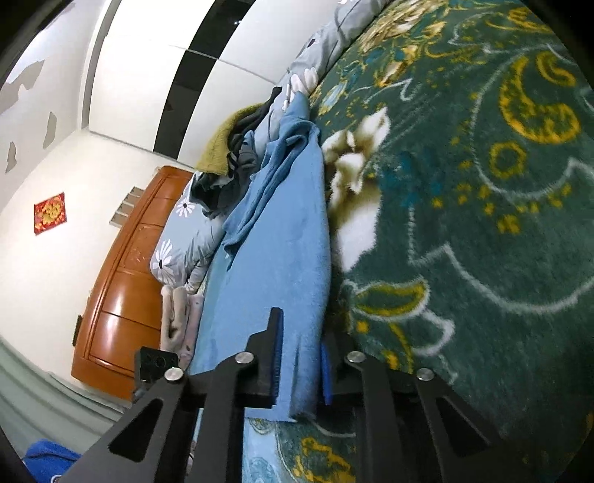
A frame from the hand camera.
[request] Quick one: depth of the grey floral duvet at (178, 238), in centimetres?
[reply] The grey floral duvet at (178, 238) sits about 102.2 cm away.
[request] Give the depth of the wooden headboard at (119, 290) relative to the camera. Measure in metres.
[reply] 0.986 m.
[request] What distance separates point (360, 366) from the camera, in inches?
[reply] Maybe 2.9 in.
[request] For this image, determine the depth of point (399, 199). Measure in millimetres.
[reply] 107 mm from the camera.
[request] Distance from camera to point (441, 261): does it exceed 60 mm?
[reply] yes
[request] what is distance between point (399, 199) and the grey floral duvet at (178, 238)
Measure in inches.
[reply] It comes to 43.9 in.
